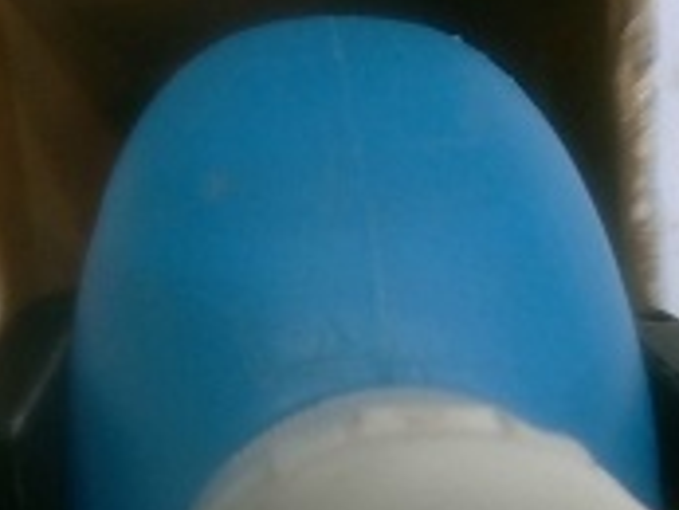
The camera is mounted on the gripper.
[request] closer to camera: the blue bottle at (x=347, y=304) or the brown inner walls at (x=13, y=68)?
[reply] the blue bottle
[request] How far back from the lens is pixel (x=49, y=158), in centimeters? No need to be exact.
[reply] 16 centimeters
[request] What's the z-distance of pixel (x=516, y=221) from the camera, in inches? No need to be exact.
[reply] 3 inches
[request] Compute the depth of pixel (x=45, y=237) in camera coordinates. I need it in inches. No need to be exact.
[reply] 6 inches
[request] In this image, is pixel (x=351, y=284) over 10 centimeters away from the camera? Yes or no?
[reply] no
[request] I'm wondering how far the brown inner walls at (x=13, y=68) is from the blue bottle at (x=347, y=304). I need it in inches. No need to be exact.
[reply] 4 inches
